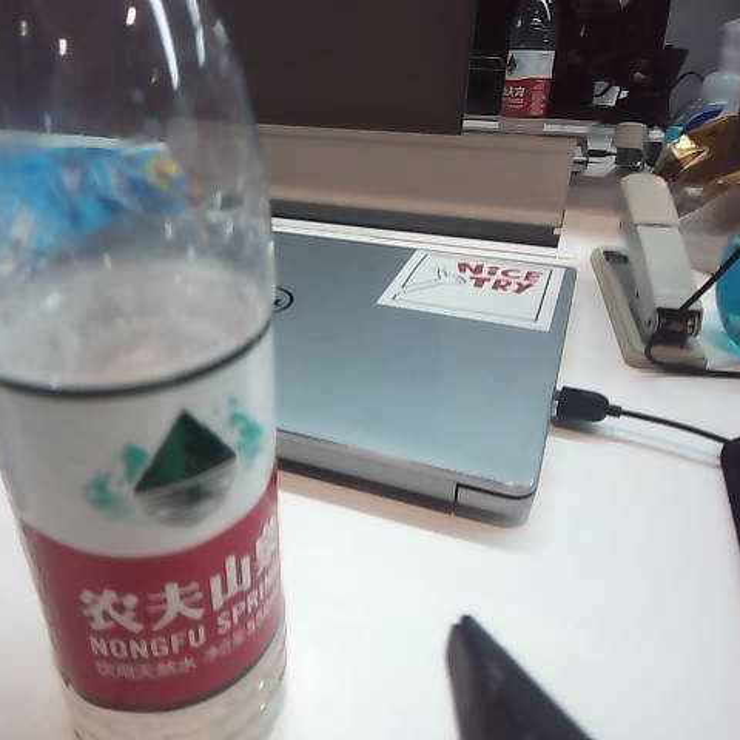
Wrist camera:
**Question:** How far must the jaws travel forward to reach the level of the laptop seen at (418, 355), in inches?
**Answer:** That'd be 9.0 inches.

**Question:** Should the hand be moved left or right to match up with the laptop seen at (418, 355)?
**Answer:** Going by the photo, right.

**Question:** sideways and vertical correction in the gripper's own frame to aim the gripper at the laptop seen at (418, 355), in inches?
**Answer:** The sideways and vertical offset from the gripper's axis to the laptop seen at (418, 355) is 3.0 inches to the right and 3.5 inches down.

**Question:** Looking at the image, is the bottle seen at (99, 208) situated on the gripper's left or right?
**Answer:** Left, no doubt.

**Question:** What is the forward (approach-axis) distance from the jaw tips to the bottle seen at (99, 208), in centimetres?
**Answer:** Something like 4.8 centimetres.

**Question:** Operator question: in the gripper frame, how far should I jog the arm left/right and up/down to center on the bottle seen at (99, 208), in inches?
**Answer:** Move 0.8 inches to the left and 1.7 inches up.

